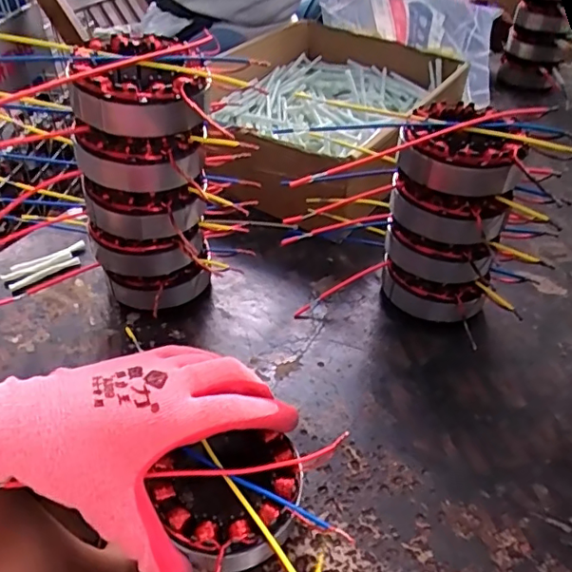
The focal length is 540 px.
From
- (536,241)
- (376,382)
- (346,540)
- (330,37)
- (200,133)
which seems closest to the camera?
(346,540)

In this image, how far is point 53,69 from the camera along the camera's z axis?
1.134 metres

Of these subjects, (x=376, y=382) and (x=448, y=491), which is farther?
(x=376, y=382)

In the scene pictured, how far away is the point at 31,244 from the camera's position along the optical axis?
1.625 feet

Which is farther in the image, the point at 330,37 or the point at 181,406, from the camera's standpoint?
the point at 330,37

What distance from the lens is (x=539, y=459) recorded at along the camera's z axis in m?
0.356

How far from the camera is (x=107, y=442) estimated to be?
0.264 meters

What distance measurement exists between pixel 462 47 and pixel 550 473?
20.05 inches

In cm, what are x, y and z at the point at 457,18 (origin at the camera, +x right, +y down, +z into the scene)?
(20.2, -31.6, 63.5)

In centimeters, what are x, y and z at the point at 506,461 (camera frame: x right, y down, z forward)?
(14.5, 11.5, 35.4)

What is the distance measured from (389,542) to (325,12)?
64.0cm

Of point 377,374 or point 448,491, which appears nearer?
point 448,491

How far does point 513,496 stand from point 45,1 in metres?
1.203

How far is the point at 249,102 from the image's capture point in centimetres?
65.6

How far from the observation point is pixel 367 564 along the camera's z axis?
0.999ft

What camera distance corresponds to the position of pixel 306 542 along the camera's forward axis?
1.026 feet

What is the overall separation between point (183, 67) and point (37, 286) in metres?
0.230

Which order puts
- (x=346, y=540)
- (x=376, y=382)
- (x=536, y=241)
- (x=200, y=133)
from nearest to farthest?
(x=346, y=540) → (x=200, y=133) → (x=376, y=382) → (x=536, y=241)

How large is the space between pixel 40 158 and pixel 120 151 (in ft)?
2.764

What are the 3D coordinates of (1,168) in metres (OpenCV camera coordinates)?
(-0.523, -0.216, 0.989)

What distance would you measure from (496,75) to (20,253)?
0.736 meters

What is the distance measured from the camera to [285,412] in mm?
311

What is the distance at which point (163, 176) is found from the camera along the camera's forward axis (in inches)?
13.83
